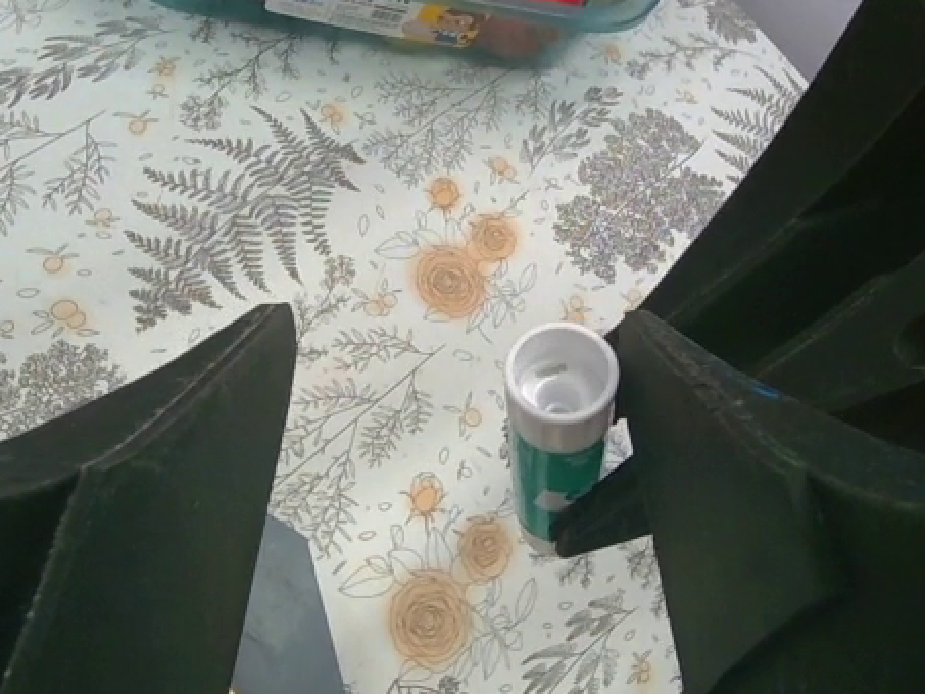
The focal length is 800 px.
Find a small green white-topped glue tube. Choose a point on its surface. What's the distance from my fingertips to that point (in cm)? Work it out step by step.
Where the fingertips would meet: pixel (454, 326), depth ≈ 14.9 cm
Small green white-topped glue tube: pixel (562, 370), depth ≈ 14.8 cm
Forward = object depth - fingertip depth = 14.8 - 14.9 = -0.1 cm
Right of the fingertips ≈ 2.0 cm
Down from the fingertips ≈ 0.8 cm
Total distance = √(forward² + right² + down²) = √((-0.1)² + 2.0² + 0.8²) = 2.2 cm
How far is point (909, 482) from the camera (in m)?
0.07
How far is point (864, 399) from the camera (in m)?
0.14
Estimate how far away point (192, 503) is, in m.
0.10
